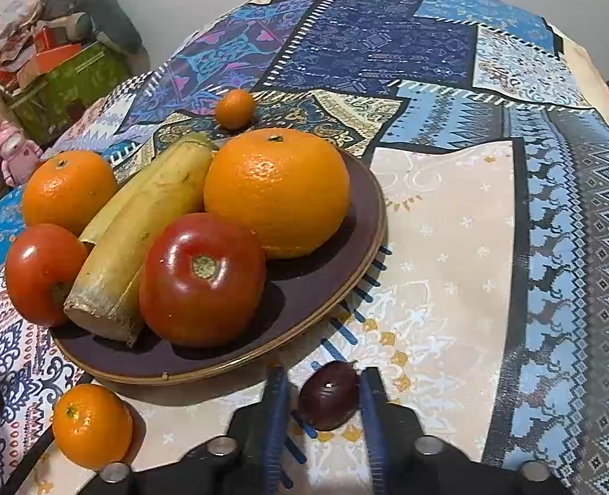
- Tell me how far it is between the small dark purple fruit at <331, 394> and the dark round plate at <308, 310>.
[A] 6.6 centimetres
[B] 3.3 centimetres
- B
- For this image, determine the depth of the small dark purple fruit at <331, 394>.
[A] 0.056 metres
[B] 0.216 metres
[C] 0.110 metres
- C
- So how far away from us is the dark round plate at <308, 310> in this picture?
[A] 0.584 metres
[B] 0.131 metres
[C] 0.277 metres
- B
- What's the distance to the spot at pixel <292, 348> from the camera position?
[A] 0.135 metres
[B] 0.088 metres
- A
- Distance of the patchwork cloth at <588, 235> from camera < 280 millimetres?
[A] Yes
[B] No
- A
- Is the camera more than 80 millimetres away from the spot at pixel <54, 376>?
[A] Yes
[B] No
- A
